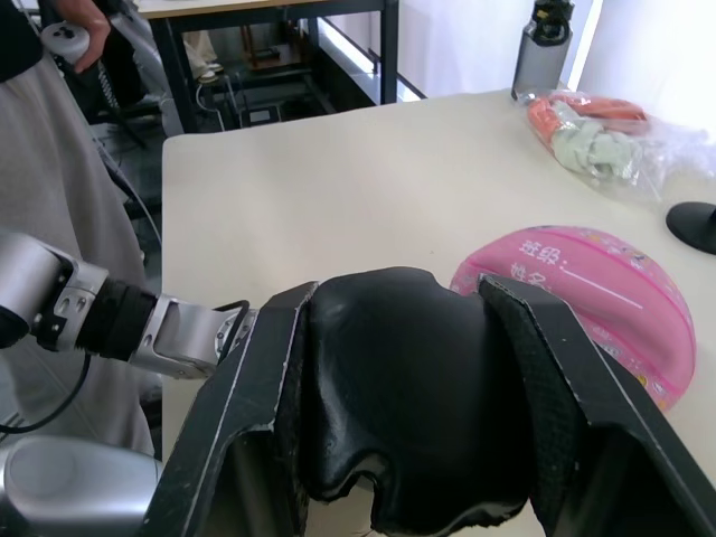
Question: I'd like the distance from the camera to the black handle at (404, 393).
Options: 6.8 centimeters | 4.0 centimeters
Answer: 6.8 centimeters

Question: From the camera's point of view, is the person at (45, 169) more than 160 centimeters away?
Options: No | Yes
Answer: No

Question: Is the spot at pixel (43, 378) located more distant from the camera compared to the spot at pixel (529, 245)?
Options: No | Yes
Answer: Yes

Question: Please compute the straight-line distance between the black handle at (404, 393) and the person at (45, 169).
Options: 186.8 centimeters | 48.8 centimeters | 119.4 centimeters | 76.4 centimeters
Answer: 76.4 centimeters

